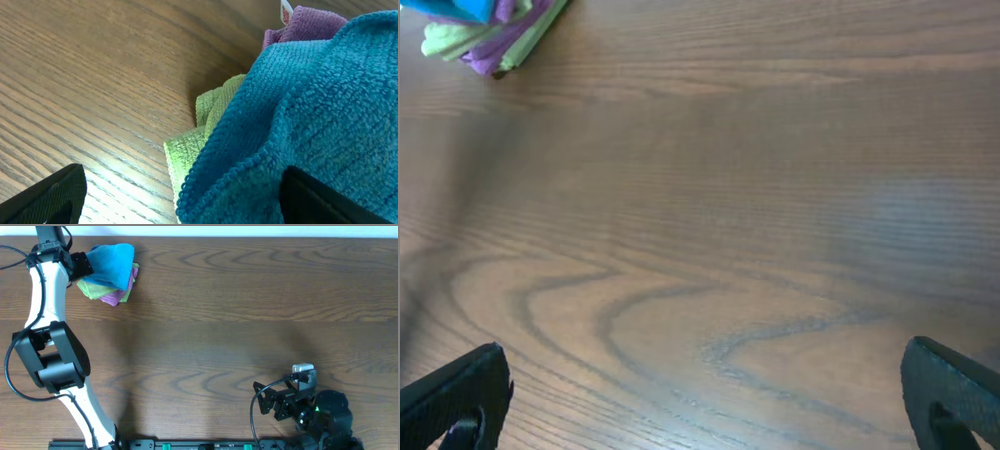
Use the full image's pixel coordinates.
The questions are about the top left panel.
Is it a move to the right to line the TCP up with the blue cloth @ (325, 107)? yes
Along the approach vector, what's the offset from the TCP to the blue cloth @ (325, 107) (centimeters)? 1.3cm
